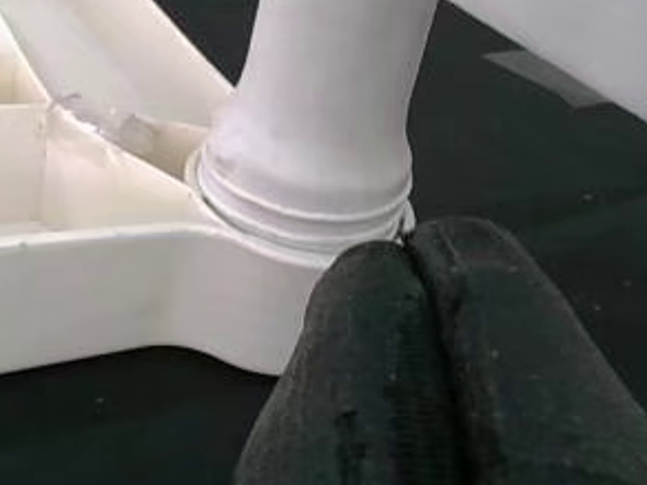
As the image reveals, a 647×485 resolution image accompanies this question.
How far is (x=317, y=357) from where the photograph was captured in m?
0.073

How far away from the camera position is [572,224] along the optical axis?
342 mm

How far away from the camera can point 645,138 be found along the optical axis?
1.393 ft

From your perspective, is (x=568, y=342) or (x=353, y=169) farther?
(x=353, y=169)

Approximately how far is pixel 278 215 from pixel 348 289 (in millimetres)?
124

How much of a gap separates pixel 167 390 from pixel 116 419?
15 mm

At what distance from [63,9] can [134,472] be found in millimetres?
229

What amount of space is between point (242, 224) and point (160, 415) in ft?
0.152

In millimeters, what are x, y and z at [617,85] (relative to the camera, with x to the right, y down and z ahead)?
(149, -79, 445)

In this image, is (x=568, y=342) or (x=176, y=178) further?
(x=176, y=178)

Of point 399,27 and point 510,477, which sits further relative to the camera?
point 399,27

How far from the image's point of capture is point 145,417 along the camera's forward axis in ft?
0.675

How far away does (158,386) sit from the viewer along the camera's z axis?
0.705ft

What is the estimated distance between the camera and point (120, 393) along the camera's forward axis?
0.210 meters

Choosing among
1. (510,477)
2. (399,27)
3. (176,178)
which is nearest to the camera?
(510,477)

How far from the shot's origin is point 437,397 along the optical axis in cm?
6.8

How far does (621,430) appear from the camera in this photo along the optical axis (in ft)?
0.207

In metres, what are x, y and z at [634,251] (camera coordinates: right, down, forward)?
(0.118, 0.003, 0.337)

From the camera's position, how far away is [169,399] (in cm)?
21.2

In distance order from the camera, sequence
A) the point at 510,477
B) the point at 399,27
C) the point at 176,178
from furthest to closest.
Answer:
the point at 176,178
the point at 399,27
the point at 510,477

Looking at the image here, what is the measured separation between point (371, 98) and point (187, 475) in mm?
89

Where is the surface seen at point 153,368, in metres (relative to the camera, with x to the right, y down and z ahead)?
(-0.040, 0.030, 0.220)

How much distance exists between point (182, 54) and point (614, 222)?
18.0 cm
